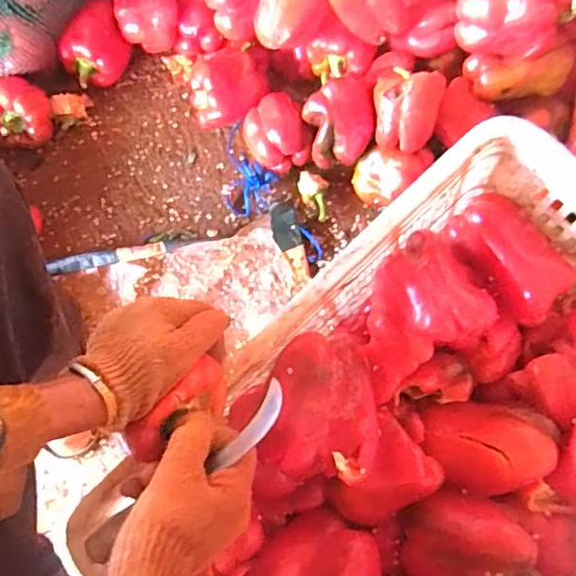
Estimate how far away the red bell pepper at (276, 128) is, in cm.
79.1
